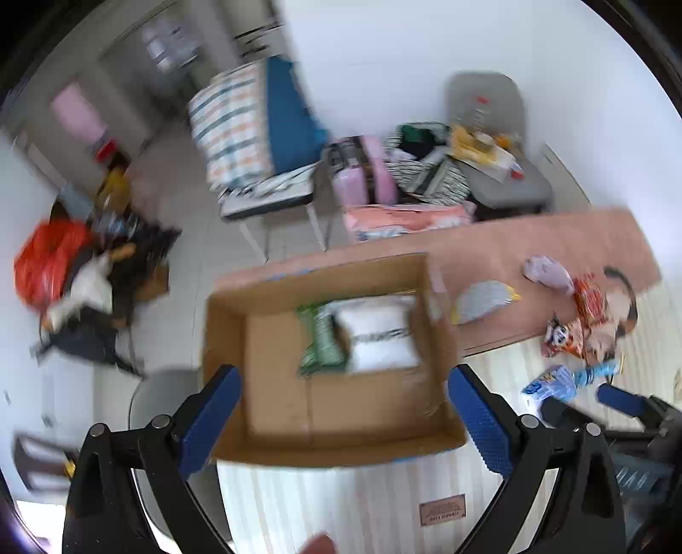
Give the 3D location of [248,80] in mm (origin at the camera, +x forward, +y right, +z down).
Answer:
(775, -393, -869)

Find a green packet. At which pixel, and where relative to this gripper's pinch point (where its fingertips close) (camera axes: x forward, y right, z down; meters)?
[320,341], offset (0.251, -0.034, 0.042)

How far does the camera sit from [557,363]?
1.100 ft

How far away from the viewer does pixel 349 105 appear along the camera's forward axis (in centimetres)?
89.7

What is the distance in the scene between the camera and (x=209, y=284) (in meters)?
1.441

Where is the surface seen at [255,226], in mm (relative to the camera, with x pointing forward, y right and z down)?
(1550, -549, -398)

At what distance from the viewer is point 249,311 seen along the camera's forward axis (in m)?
0.448

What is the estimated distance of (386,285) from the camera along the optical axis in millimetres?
413

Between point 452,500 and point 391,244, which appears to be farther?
point 391,244

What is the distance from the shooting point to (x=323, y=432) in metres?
0.366

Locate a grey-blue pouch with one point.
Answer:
(482,301)

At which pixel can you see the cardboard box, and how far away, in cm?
(273,371), 41.9 cm

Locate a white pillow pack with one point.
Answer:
(380,337)

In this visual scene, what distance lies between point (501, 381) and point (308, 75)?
1.132 metres

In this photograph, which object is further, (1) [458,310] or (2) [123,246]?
(2) [123,246]

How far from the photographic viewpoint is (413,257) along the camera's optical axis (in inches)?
13.77

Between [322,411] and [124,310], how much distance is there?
176.9cm

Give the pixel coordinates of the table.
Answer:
(576, 239)

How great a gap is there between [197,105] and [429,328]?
4.200ft

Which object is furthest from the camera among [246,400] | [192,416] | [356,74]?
[356,74]

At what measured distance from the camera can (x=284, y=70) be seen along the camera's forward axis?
799 mm

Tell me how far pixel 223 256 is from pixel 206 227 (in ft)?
1.182
